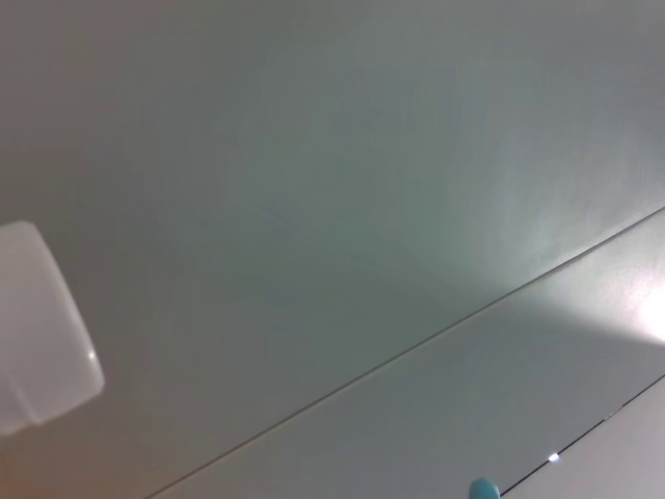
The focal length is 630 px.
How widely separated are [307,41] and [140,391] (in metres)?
0.278

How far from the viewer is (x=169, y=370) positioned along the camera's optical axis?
0.478 meters

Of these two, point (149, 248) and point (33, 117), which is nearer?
point (33, 117)

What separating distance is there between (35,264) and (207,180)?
0.323 m

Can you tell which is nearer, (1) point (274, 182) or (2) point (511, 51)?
(1) point (274, 182)

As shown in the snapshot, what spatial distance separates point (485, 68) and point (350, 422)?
359 mm

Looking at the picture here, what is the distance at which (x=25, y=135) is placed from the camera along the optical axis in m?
0.351

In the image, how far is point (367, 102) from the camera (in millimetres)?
464

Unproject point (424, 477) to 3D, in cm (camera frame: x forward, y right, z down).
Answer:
(77.8, 12.1, 27.6)

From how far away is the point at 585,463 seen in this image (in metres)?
0.971

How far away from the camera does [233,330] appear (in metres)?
0.495

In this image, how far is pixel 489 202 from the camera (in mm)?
599

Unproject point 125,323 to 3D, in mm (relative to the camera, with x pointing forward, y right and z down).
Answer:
(438, -138, 50)

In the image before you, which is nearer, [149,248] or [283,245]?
[149,248]

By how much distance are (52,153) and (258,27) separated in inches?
5.65

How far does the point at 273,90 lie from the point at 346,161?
8.7cm

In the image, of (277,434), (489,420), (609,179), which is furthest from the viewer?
(489,420)

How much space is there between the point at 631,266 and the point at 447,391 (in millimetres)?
314

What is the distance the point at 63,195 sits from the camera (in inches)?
14.80

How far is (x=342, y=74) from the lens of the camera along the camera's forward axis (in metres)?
0.441

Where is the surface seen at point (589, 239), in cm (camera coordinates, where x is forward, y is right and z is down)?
(73.4, 30.4, -1.4)

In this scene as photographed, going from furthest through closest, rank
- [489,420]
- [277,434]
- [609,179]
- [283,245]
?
[489,420]
[609,179]
[277,434]
[283,245]

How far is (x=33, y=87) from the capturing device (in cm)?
34.2
